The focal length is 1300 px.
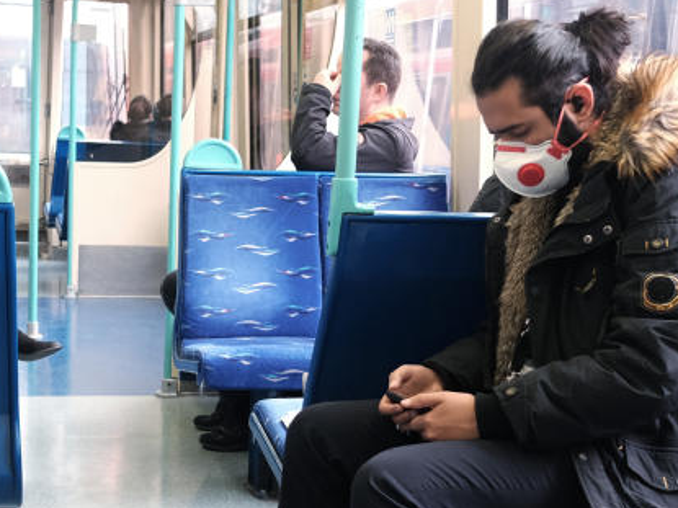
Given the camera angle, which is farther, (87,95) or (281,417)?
(87,95)

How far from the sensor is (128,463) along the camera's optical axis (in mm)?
4318

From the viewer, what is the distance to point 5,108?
15.7 m

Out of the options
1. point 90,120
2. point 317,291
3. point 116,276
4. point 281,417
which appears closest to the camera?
point 281,417

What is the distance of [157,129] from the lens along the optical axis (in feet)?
32.0

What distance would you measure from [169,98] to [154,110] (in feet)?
0.63

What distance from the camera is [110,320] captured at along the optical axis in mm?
7530

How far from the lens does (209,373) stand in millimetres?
4198

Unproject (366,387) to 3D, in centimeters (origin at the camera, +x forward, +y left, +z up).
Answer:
(275, -6, -28)

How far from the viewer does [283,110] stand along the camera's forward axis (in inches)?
317

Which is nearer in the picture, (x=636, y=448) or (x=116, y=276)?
(x=636, y=448)

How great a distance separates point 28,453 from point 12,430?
187cm

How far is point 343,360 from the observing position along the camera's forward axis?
107 inches

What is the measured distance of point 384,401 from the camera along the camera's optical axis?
237cm

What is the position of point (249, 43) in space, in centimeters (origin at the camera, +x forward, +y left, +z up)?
(822, 57, 132)

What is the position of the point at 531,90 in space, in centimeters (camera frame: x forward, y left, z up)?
(228, -33, 28)

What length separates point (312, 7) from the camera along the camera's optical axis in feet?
24.3

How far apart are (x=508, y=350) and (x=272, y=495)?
179 cm

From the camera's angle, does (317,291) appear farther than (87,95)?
No

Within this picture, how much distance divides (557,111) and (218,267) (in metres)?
2.48

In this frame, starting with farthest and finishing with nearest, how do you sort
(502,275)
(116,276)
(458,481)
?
(116,276), (502,275), (458,481)

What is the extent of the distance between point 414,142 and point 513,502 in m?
3.07

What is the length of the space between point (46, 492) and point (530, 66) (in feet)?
7.49
